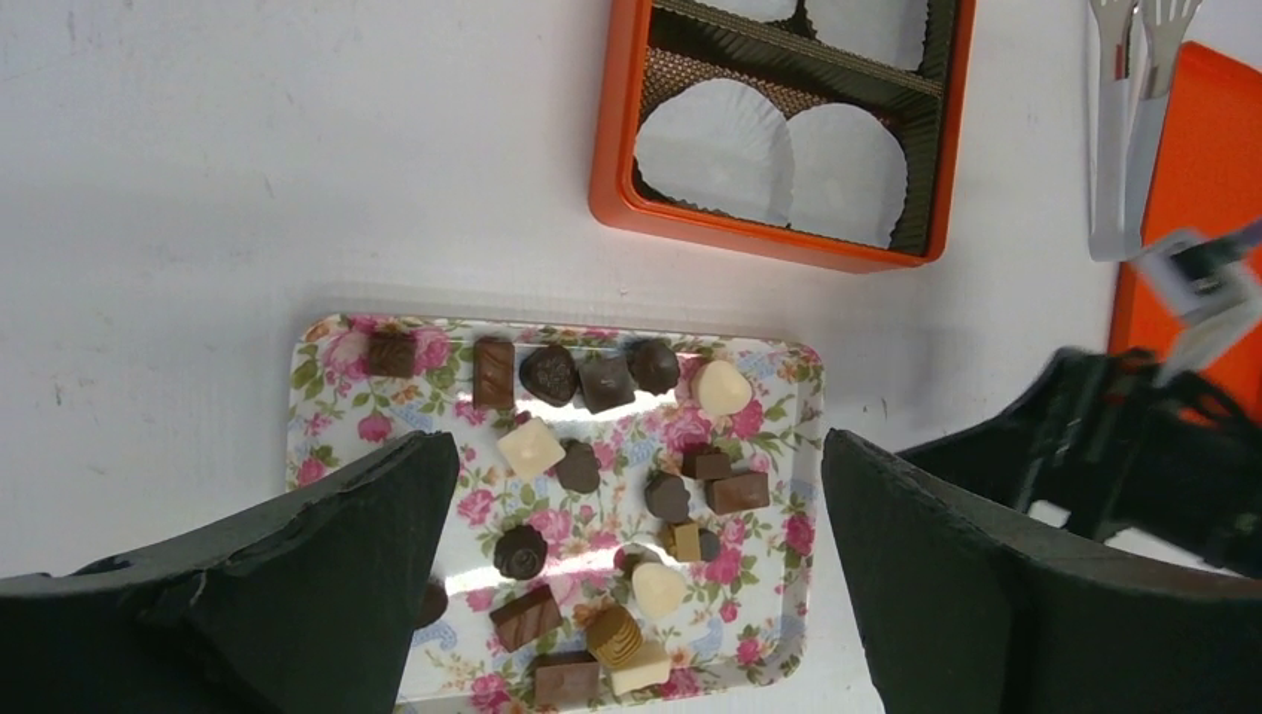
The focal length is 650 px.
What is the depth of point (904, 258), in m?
0.365
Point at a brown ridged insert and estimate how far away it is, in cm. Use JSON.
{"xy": [707, 45], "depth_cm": 35.7}
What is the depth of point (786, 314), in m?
0.409
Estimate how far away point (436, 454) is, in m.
0.143
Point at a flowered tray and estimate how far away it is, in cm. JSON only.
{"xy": [734, 635], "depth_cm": 40.5}
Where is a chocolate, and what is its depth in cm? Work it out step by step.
Pixel: (549, 372)
Endpoints: (531, 354), (572, 395)
Size in pixels = √((572 - 531)² + (395 - 354)²) = 58 px
Real size ≈ 3.1 cm
Depth = focal length × real size / size in pixels = 650 × 3.1 / 58 = 34.7 cm
